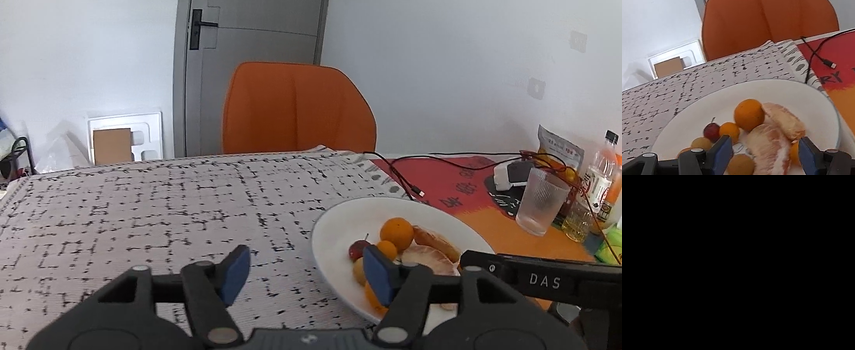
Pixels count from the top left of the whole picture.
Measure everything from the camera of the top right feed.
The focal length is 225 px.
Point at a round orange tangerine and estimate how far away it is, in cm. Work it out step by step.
Pixel: (748, 114)
Edges: (735, 123), (762, 105)
Size in the image = √((762 − 735)² + (123 − 105)²) = 32 px
Physical size ≈ 3.8 cm
Depth = focal length × physical size ÷ size in the image = 225 × 3.8 ÷ 32 = 26.7 cm
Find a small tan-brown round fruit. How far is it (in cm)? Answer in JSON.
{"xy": [740, 167], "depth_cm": 19.9}
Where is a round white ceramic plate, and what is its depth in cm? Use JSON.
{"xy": [820, 99], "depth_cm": 23.5}
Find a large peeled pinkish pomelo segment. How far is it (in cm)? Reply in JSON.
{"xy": [770, 158], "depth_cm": 20.0}
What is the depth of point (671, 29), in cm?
161.1
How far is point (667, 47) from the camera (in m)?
1.67
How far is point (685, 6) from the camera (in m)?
1.55
